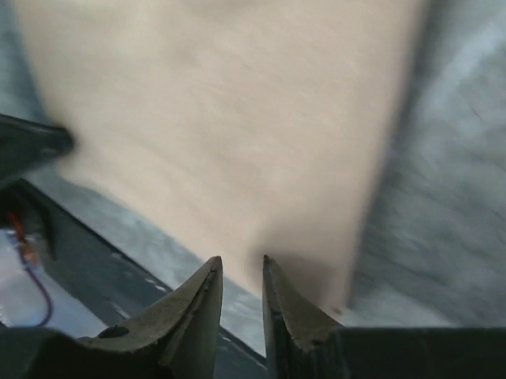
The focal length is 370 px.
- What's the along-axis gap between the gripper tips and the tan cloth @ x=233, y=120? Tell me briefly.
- Still 5.4cm.
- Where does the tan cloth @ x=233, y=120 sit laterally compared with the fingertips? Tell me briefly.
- Approximately 0.4cm left.
